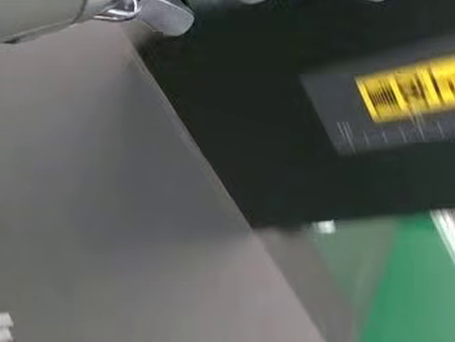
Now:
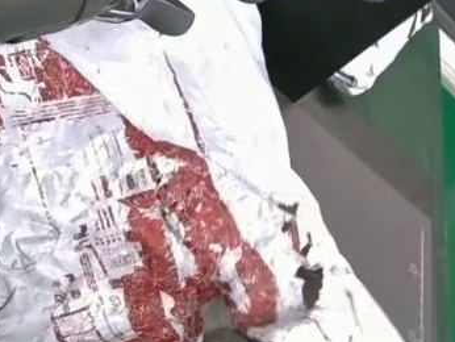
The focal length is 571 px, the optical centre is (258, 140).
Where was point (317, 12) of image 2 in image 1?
[301, 181]
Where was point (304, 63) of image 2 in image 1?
[274, 210]
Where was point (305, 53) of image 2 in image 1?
[278, 204]
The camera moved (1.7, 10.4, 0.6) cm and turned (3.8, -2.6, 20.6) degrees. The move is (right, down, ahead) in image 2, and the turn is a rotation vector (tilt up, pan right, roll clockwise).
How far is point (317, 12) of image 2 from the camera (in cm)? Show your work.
In image 1: (301, 181)
Lens distortion: small
Corrected for the turn = (301, 181) rotated by (-3.8, 2.6, -20.6) degrees = (346, 196)
Parallax in y = 196 − 12 = 184 px
Pixels from centre = 196 − 140 = 56 px
Depth = (focal length × move down − pixels from centre × move ahead) ÷ parallax = (571 × 10.4 − 56 × 0.6) ÷ 184 = (5938.4 − 33.6) ÷ 184 = 5904.8 ÷ 184 = 32.1 cm
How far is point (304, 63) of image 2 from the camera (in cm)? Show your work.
In image 1: (274, 210)
Lens distortion: small
Corrected for the turn = (274, 210) rotated by (-3.8, 2.6, -20.6) degrees = (330, 233)
Parallax in y = 233 − 63 = 170 px
Pixels from centre = 233 − 140 = 93 px
Depth = (focal length × move down − pixels from centre × move ahead) ÷ parallax = (571 × 10.4 − 93 × 0.6) ÷ 170 = (5938.4 − 55.8) ÷ 170 = 5882.6 ÷ 170 = 34.6 cm
